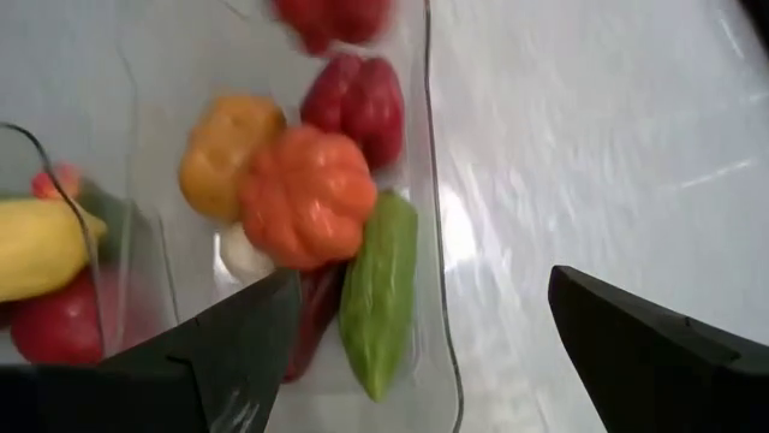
Q1. Aligning with the dark red pepper. Lateral correction? Vertical correction? Give it in cm. A rough figure will do.
A1. Left: 3 centimeters, then up: 4 centimeters

Q2. Aligning with the long green pod. Lateral correction? Vertical correction? Give it in cm. A rough figure will do.
A2. Left: 2 centimeters, then down: 7 centimeters

Q3. Along the line the hand is pointing, how far ahead of the fingertips does the long green pod lie? Give it in cm. A rough figure will do.
A3. 11 centimeters

Q4. Camera-to-dark red pepper range? Give it in cm. A rough figure will do.
A4. 25 centimeters

